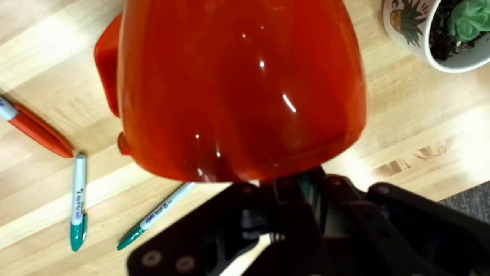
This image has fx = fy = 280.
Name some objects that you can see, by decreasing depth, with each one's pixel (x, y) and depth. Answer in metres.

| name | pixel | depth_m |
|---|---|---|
| green marker | [139, 229] | 0.317 |
| green marker | [78, 221] | 0.292 |
| red marker | [19, 117] | 0.217 |
| white plant pot | [415, 38] | 0.190 |
| green succulent plant | [469, 18] | 0.184 |

